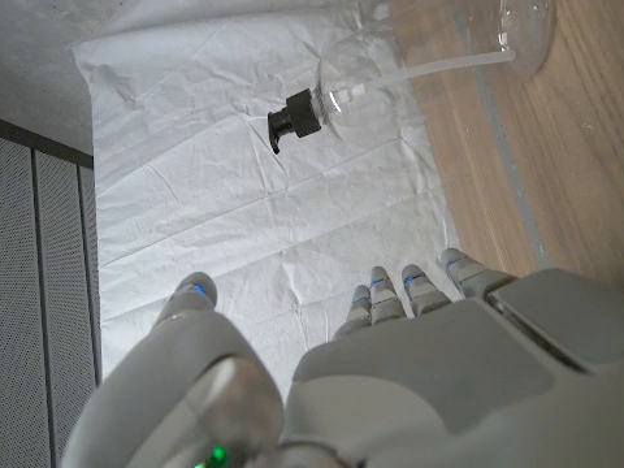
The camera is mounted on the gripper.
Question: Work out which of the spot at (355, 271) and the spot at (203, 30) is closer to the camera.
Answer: spot at (355, 271)

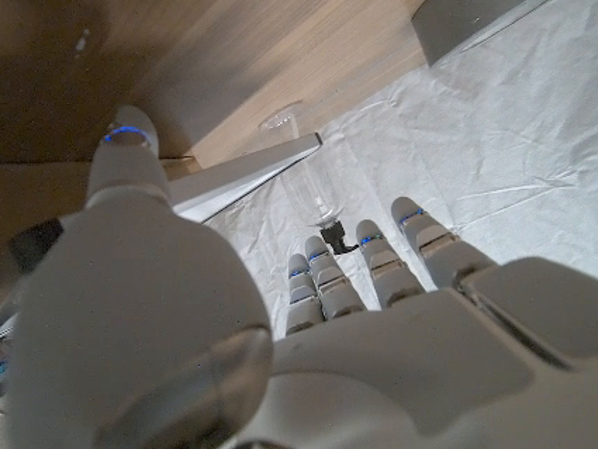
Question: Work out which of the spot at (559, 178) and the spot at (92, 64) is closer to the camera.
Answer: spot at (92, 64)

